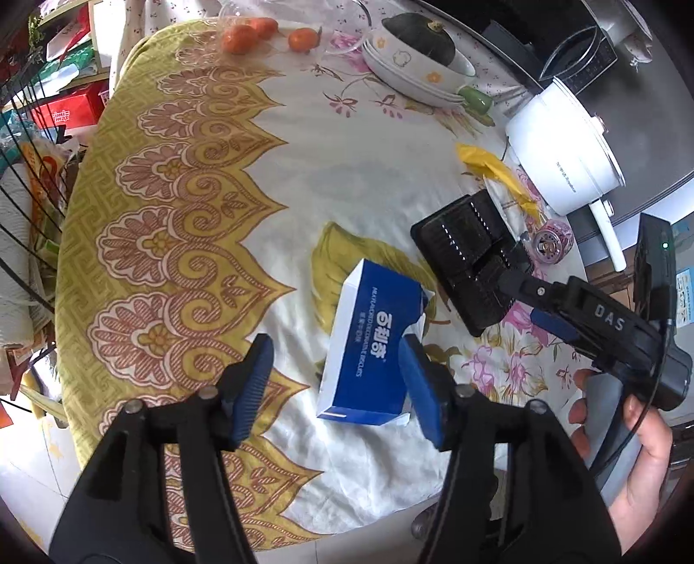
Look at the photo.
> farther from camera: point [265, 159] or point [236, 357]?
point [265, 159]
> From this vantage point, how far off is point [229, 169]? Say it as you would aloud.
seventeen centimetres
> Am I right that point [410, 319] is closer to the camera than point [192, 118], or not?
yes
> What's the distance from my viewpoint to point [401, 450]? Say it as you would aloud.
fifteen centimetres
> Point [192, 118] is how far from point [401, 450]? Say it as you would aloud.
thirty-one centimetres
> Give the depth of point [254, 297] relative to the camera. Say it as you would aloud.
sixteen centimetres
